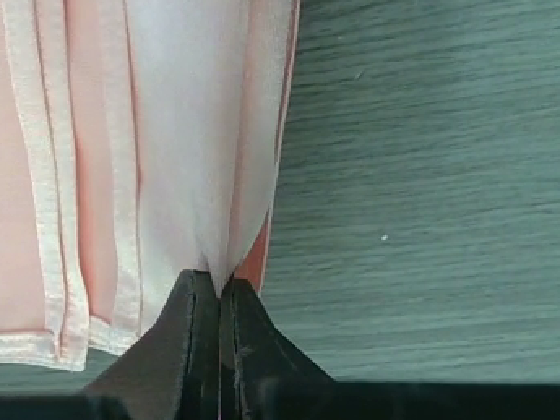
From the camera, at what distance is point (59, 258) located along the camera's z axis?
0.19 m

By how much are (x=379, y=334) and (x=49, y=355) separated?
105 millimetres

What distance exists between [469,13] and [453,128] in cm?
3.0

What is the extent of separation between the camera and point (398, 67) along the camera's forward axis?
0.564 feet

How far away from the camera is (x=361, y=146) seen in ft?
0.59

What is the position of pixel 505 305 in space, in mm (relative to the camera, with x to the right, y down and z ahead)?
(67, 29, 195)

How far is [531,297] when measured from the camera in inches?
7.59

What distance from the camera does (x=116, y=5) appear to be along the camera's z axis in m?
0.16

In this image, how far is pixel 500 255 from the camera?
189 mm

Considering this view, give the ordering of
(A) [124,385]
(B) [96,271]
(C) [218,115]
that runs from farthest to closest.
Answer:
(B) [96,271]
(C) [218,115]
(A) [124,385]

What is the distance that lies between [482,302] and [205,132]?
0.10 meters

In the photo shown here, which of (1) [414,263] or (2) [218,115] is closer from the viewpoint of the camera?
(2) [218,115]

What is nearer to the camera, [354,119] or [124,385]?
[124,385]

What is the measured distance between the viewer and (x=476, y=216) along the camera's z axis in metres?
0.18

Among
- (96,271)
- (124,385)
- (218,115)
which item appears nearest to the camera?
(124,385)

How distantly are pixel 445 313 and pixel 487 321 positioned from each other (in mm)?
13

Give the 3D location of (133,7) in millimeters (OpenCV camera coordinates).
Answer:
(-37, -52, 160)

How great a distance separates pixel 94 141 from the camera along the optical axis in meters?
0.17

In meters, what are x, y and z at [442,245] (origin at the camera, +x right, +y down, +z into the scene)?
(0.047, 0.010, 0.189)

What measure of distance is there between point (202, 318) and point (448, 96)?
9.6 cm

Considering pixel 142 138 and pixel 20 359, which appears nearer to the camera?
pixel 142 138

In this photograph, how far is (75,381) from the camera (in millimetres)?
217

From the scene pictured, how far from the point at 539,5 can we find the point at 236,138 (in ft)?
0.27
